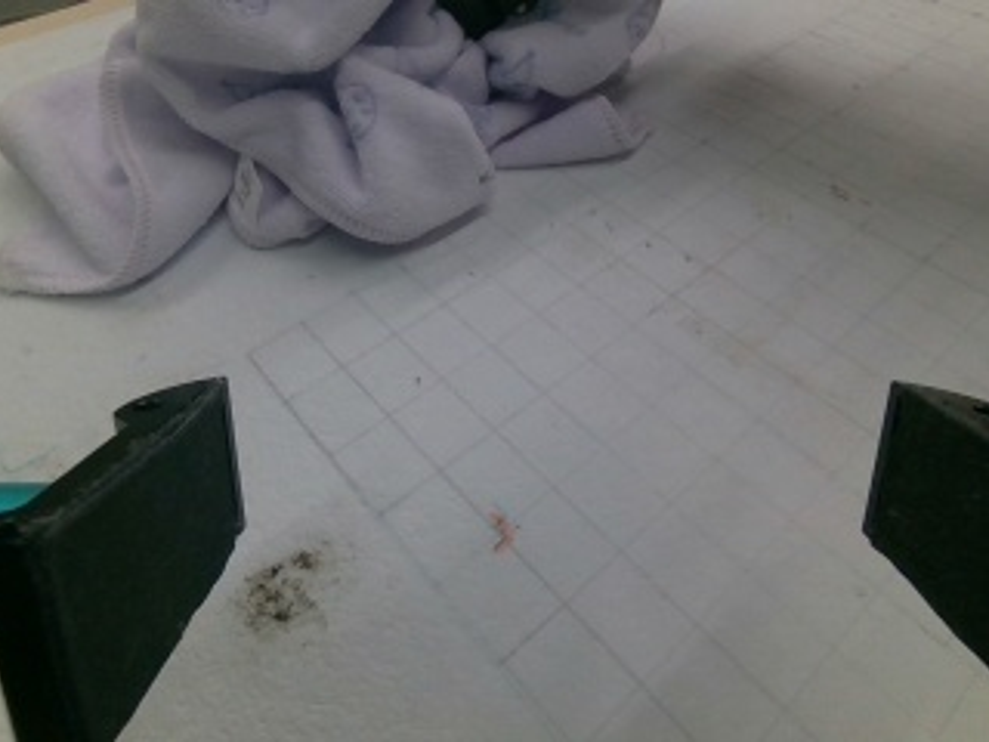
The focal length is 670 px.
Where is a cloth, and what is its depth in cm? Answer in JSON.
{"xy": [310, 112], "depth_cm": 21.9}
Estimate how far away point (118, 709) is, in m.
0.065
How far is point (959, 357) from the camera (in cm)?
20.5
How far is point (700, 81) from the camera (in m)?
0.305
